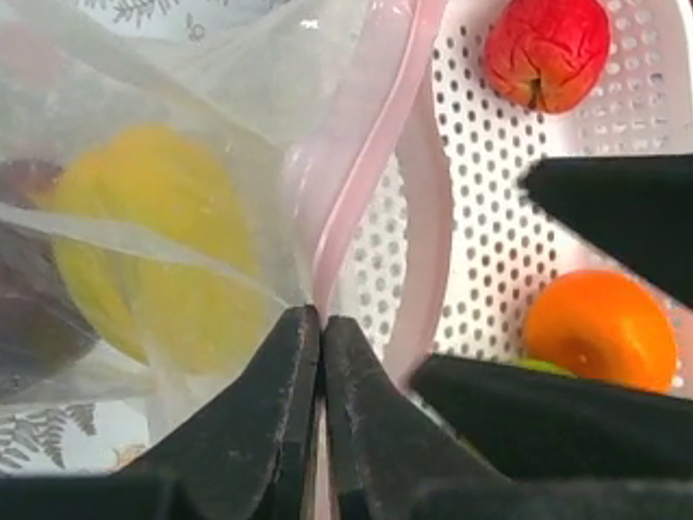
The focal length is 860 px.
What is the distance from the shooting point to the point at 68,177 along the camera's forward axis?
1.011 ft

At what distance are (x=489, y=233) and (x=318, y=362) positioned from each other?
1.271 ft

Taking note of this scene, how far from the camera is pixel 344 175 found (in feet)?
0.513

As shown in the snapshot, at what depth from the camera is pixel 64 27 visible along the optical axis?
35.2 cm

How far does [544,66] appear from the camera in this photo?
441 millimetres

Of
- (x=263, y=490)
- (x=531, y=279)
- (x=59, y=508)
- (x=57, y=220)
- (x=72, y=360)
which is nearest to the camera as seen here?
(x=59, y=508)

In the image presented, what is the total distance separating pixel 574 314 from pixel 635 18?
0.546ft

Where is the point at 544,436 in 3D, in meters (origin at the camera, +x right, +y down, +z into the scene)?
(0.038, 0.034, 0.167)

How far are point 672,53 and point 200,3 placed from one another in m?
0.254

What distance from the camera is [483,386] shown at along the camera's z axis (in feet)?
0.561

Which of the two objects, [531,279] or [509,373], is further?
[531,279]

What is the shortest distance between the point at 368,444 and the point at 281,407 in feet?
0.049

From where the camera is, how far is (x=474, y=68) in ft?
1.586

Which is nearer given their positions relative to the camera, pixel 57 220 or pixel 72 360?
pixel 57 220

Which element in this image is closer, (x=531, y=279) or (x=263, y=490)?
(x=263, y=490)

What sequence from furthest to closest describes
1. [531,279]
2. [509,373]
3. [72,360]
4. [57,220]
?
1. [531,279]
2. [72,360]
3. [57,220]
4. [509,373]

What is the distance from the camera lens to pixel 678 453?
148 mm

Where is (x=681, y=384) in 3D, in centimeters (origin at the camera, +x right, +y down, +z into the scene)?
(19.3, 7.1, 49.7)

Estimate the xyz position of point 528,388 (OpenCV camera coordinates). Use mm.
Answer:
(35, 25, 167)

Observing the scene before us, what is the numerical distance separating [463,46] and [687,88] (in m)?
0.123

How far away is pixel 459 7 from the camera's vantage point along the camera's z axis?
0.473 m

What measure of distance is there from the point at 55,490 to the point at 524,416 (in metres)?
0.143

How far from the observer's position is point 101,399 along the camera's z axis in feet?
1.255
